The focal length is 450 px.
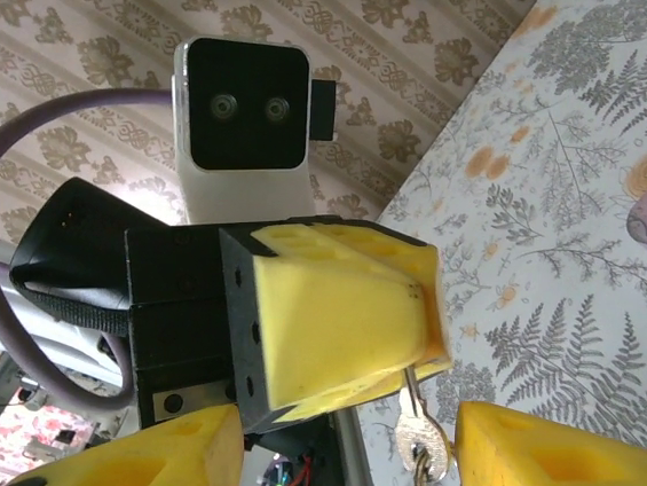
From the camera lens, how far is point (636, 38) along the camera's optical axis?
0.366 metres

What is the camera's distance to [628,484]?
0.058 meters

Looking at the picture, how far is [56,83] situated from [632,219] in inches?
27.55

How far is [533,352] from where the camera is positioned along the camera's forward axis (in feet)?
0.979

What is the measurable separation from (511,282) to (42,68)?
65.3 cm

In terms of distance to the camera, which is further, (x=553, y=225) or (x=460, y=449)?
(x=553, y=225)

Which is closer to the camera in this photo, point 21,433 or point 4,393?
point 4,393

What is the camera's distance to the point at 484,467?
0.074 m

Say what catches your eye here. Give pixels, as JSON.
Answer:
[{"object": "key", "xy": [416, 436]}]

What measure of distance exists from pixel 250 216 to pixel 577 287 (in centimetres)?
24.1

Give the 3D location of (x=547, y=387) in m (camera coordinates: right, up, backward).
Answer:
(0.143, -0.092, -0.274)

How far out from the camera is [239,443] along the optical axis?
0.093m

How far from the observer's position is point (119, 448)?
0.073 m

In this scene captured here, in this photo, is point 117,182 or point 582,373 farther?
point 117,182

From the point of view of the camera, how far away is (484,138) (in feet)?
1.656

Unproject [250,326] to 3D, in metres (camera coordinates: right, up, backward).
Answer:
(-0.017, -0.020, -0.105)

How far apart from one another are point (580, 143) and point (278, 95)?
1.018 feet

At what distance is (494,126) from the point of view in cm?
49.8
